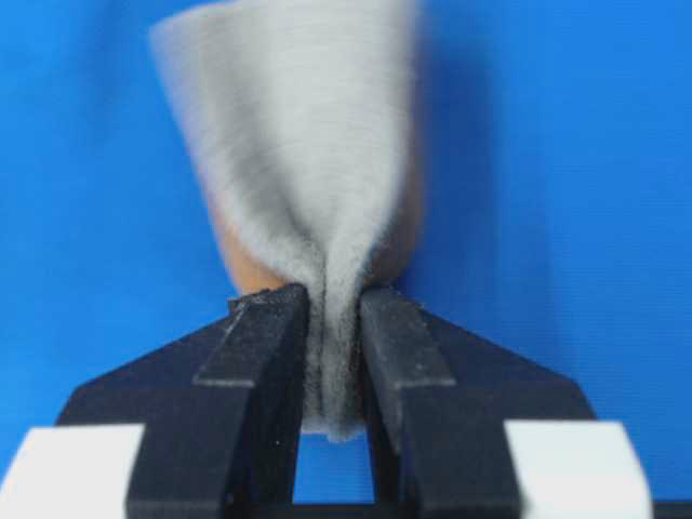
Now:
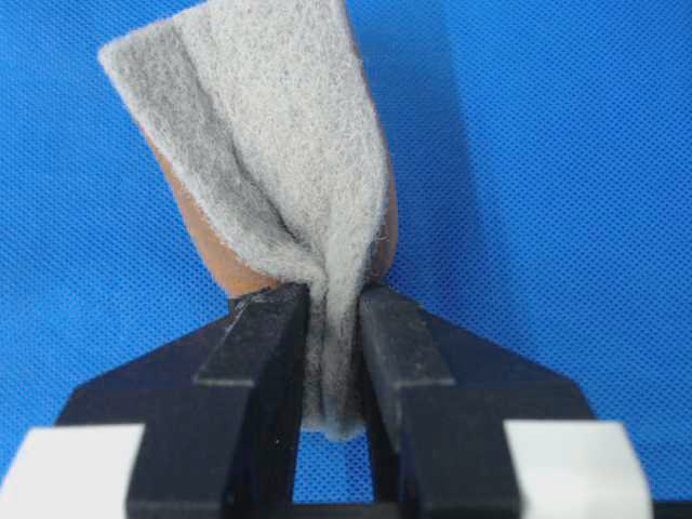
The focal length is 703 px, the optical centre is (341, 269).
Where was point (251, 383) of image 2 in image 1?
on the gripper
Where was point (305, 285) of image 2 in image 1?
moved
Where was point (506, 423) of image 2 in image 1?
on the gripper
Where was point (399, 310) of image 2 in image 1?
on the gripper
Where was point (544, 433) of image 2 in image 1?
on the gripper
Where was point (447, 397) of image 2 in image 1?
on the gripper
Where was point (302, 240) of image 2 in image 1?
moved
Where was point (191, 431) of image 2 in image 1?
on the gripper
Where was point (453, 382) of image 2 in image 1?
on the gripper
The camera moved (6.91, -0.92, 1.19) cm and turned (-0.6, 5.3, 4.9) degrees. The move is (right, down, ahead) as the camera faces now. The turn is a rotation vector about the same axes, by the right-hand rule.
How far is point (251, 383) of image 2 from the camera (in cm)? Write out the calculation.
Match in image 1: it moves with the camera, so can't triangulate
Estimated depth ≈ 8.2 cm
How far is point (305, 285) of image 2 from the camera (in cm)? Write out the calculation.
Match in image 1: it moved, so can't triangulate
Estimated depth ≈ 14.6 cm
